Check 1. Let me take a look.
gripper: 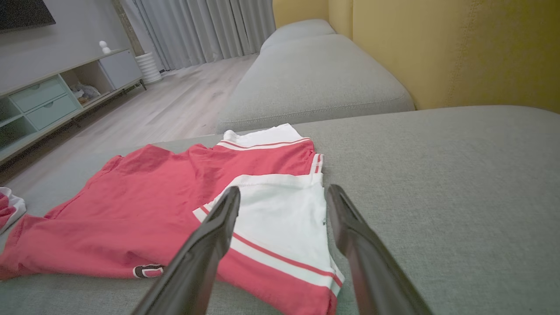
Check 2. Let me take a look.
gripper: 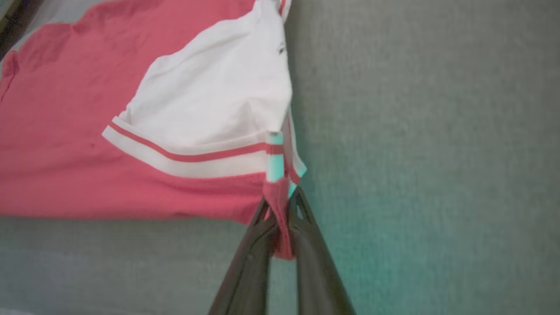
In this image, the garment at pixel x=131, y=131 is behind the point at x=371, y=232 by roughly 52 millimetres.
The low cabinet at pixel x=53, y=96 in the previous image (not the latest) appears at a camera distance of 1696 millimetres.
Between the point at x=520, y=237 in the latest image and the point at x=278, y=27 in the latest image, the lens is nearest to the point at x=520, y=237 in the latest image.
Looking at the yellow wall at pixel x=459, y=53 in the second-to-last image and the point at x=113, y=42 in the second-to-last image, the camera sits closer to the yellow wall at pixel x=459, y=53 in the second-to-last image.
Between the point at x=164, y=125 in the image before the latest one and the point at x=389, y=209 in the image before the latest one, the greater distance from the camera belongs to the point at x=164, y=125 in the image before the latest one.
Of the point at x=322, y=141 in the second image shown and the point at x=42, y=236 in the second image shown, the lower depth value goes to the point at x=322, y=141 in the second image shown.
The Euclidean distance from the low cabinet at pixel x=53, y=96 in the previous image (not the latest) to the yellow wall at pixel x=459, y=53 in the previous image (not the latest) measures 2618 millimetres.
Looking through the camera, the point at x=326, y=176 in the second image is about 126 millimetres away.
